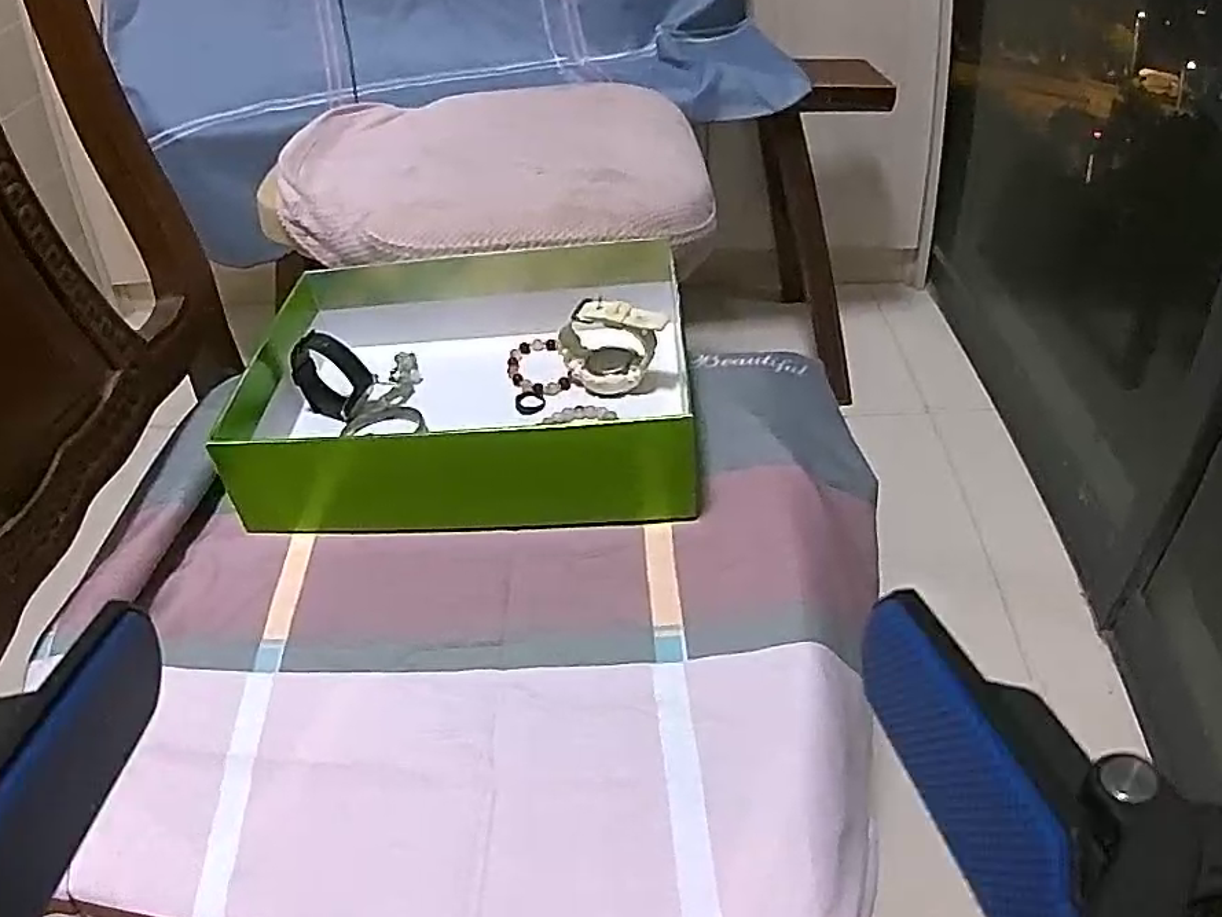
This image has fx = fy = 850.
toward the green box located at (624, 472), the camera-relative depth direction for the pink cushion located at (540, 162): closer
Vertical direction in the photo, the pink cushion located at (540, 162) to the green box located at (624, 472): down.
